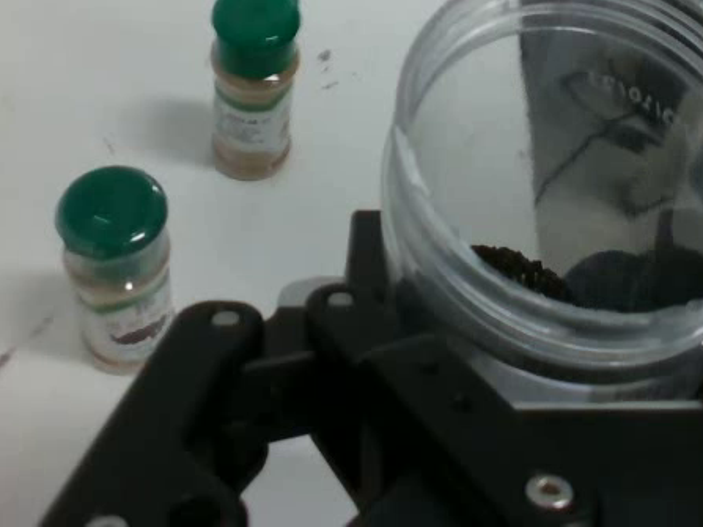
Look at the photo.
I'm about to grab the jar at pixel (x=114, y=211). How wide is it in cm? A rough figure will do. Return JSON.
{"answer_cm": 4}
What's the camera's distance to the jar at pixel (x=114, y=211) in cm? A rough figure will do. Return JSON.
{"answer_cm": 33}
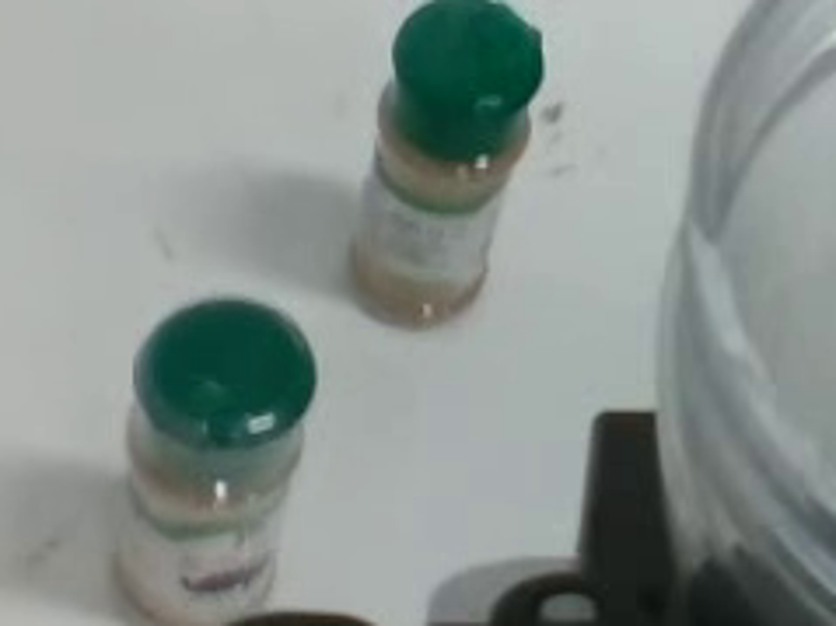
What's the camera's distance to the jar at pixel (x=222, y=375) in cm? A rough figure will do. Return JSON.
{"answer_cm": 44}
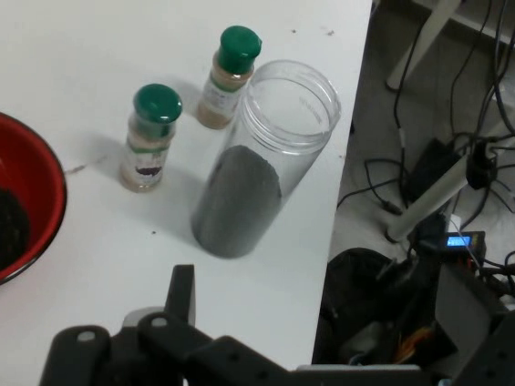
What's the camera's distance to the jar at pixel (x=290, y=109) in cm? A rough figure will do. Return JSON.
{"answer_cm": 34}
